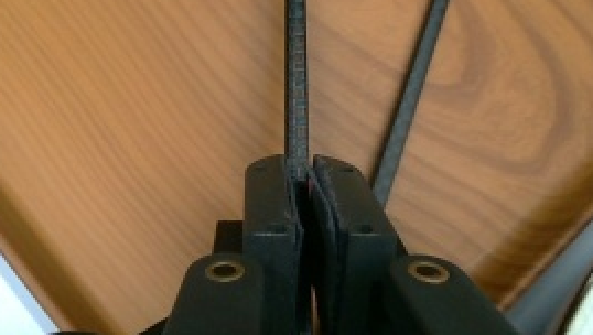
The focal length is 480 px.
Question: More than 7 inches between the camera and point (503, 228)?
Answer: No

Question: Which of these is closer to the viewer: point (199, 161) or point (433, 281)?
Answer: point (433, 281)

Question: I'm wondering how far point (433, 281) is from point (503, 228). Use inches.
Answer: 3.0

Question: Let me know whether point (468, 131) is farther from the camera than 8 inches.
Answer: No

Question: Does point (494, 91) sit beyond the 10 inches mark from the camera?
Answer: No

Question: How far from the camera would you say point (197, 228) is? Use inches.
Answer: 4.9

Question: Looking at this photo, what's the depth of point (126, 146)? Use inches.
Answer: 5.0

